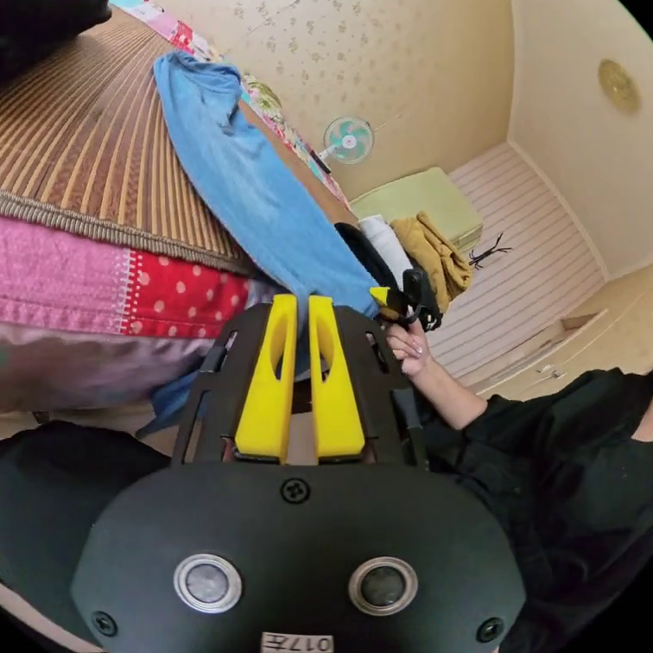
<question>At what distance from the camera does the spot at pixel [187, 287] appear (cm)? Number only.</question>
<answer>16</answer>
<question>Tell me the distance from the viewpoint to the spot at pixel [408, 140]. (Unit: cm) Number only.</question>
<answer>182</answer>
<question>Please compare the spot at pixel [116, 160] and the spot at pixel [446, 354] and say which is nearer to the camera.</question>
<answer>spot at pixel [116, 160]</answer>
